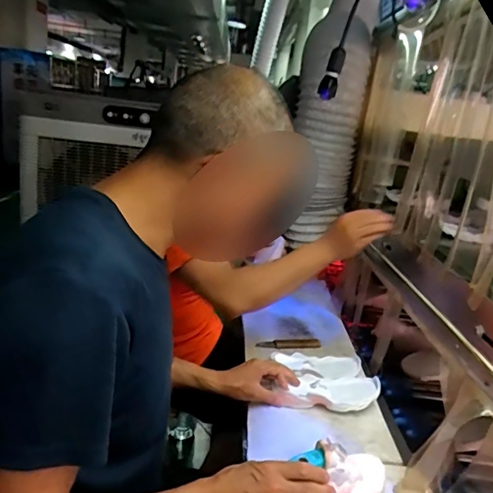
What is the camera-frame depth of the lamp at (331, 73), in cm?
112.1
